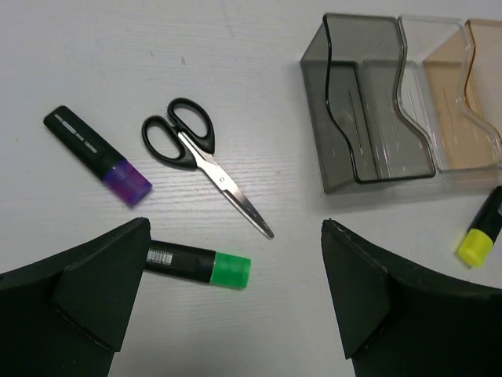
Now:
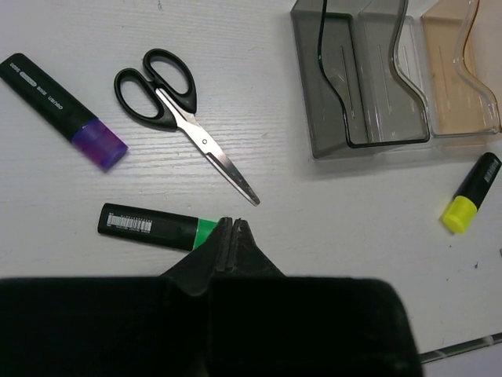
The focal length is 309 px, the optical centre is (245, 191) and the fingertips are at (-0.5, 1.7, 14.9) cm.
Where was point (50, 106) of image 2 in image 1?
[86, 150]
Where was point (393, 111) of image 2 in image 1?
[401, 147]
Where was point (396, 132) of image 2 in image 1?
[406, 167]
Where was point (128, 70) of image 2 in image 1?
[154, 117]
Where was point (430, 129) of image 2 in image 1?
[435, 165]
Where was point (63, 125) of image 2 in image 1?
[96, 166]
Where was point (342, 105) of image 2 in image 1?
[348, 144]
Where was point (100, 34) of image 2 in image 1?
[131, 86]
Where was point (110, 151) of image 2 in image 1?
[136, 189]
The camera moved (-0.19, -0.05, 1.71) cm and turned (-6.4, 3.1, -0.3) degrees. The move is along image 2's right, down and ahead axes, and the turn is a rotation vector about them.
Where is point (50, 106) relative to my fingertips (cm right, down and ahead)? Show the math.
In image 1: (86, 150)
Lens distortion: small
Corrected for the turn = (86, 150) rotated by (6.4, -3.1, 0.3) degrees = (61, 111)
Shift in x = 61 − 50 = 11 px
Pixels from centre = 61 − 245 = -184 px
Depth = (focal length × move right − pixels from centre × move ahead) / shift = (309 × (-0.19) − (-184) × 1.71) / 11 = (-58.71 − (-314.64)) / 11 = 255.93 / 11 = 23.3 cm
Right of the camera ≈ -14.9 cm
Down from the camera ≈ -6.5 cm
From the fingertips = (right, down, depth) − fingertips = (-14.9, -6.5, 23.3) − (-0.5, 1.7, 14.9) = (-14.4, -8.2, 8.4) cm
Between the fingers? no
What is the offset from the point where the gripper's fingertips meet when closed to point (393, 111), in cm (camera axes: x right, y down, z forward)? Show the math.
In image 1: (401, 147)
Lens distortion: small
Corrected for the turn = (401, 147) rotated by (6.4, -3.1, 0.3) degrees = (384, 113)
Shift in x = 384 − 393 = -9 px, too small to triangulate
Depth ≈ 29.6 cm
Right of the camera ≈ 14.4 cm
Down from the camera ≈ -7.8 cm
From the fingertips = (right, down, depth) − fingertips = (14.4, -7.8, 29.6) − (-0.5, 1.7, 14.9) = (14.9, -9.5, 14.7) cm
Between the fingers? no
